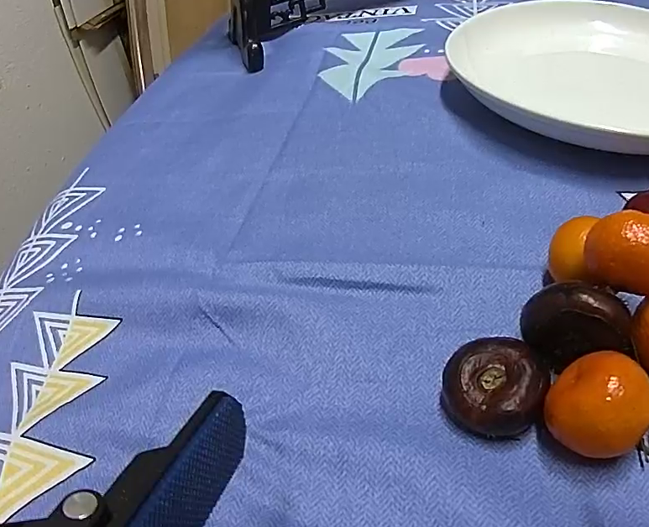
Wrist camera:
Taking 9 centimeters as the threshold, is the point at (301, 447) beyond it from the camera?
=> yes
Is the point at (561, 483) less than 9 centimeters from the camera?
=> no
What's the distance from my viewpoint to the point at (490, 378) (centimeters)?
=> about 18.2 centimeters
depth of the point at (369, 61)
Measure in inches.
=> about 17.8 inches
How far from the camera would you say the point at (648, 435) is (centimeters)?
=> about 16.0 centimeters
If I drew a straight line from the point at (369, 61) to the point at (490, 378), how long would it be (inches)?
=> about 14.0 inches
